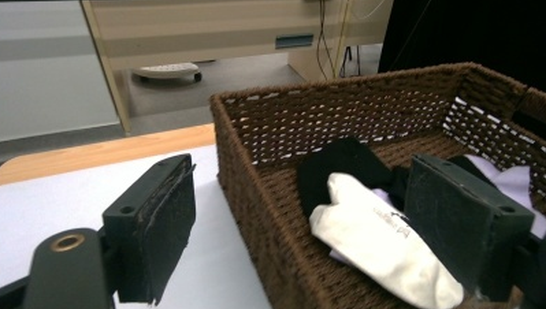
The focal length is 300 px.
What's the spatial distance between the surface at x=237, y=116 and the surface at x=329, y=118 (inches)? approx 5.0 inches
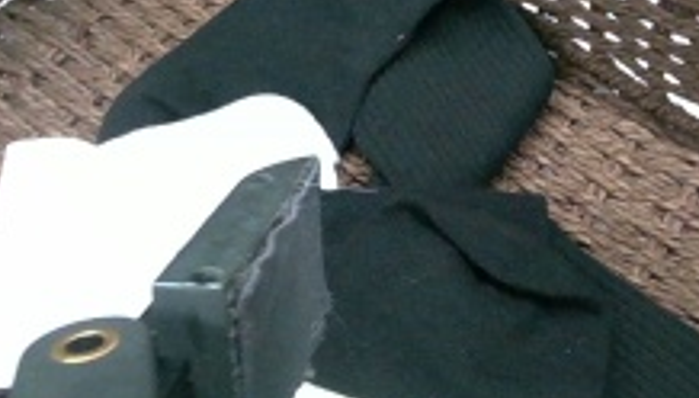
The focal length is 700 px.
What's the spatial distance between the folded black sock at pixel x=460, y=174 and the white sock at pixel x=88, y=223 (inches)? approx 4.6 inches
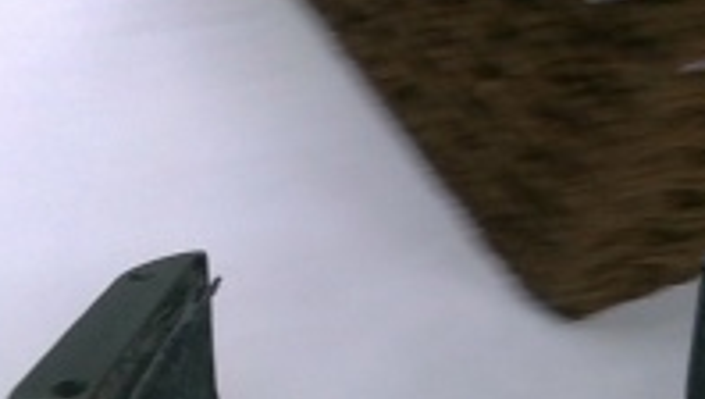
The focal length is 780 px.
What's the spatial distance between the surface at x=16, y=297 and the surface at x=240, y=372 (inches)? approx 2.2 inches
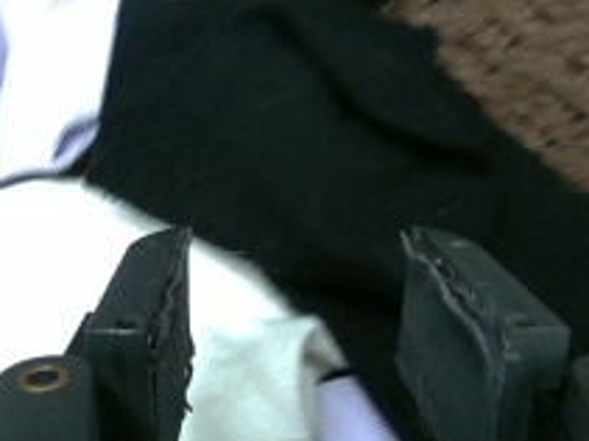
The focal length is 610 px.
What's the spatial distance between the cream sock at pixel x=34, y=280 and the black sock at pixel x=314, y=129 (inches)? approx 2.8 inches
